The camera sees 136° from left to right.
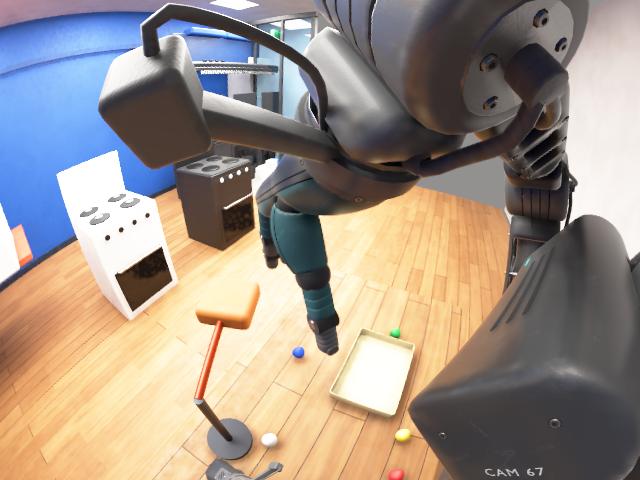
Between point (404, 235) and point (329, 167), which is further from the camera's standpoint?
point (404, 235)

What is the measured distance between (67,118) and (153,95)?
13.915 ft

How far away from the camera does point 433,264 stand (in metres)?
2.73

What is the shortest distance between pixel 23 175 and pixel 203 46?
3.22 m

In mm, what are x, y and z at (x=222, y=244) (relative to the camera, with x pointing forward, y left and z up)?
(2728, 1033, -48)

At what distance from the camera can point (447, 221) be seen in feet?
11.97

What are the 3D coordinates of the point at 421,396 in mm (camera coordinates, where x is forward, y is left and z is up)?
(75, -34, -52)

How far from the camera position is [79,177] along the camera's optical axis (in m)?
1.57

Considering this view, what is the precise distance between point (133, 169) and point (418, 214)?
4.50 metres

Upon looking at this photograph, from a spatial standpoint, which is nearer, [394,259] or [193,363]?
[193,363]

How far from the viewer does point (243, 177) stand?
2752 mm

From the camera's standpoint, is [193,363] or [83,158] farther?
[83,158]

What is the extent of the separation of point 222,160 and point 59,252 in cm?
277.1

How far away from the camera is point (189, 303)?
6.867 ft

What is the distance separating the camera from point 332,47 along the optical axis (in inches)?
3.17

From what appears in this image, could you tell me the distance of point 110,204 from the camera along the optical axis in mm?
1769

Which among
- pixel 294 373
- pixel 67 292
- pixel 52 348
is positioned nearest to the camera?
pixel 294 373

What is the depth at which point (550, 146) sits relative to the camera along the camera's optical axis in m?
0.14

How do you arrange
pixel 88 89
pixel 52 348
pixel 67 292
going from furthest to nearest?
1. pixel 88 89
2. pixel 67 292
3. pixel 52 348

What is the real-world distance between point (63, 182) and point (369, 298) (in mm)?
2405

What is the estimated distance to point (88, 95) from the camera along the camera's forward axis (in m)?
2.33

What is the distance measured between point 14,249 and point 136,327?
124.9cm

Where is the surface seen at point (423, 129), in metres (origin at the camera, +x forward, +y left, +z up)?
(0.072, -0.031, 0.033)
